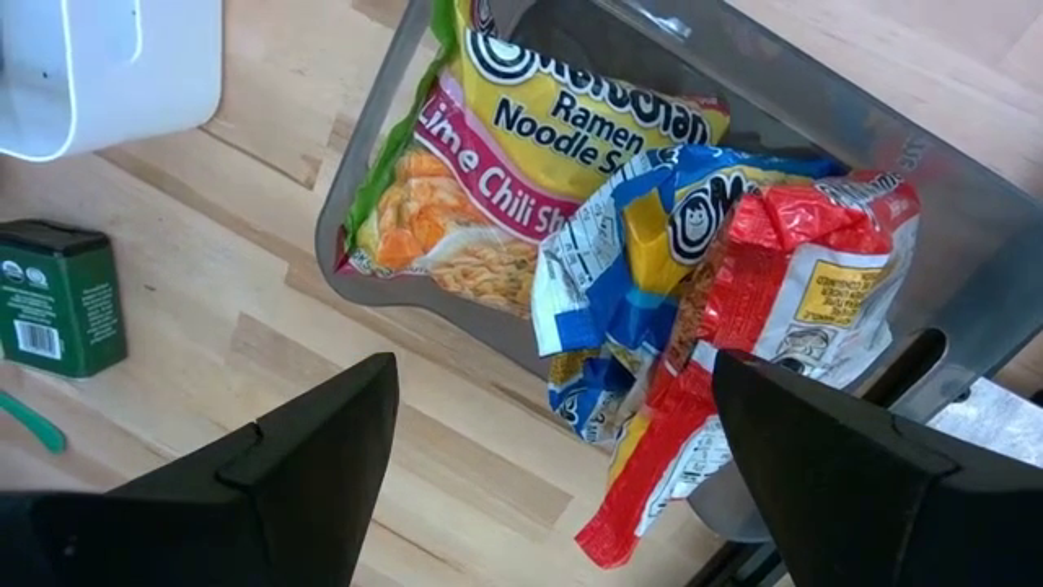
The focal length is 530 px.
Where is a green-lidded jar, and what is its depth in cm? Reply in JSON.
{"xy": [62, 336], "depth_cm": 29.6}
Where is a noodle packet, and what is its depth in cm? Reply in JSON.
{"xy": [523, 127], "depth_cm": 16.2}
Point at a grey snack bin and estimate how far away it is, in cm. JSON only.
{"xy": [678, 46], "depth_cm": 20.7}
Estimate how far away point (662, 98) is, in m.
0.18
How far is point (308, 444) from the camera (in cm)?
7.0
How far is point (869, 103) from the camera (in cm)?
20.0
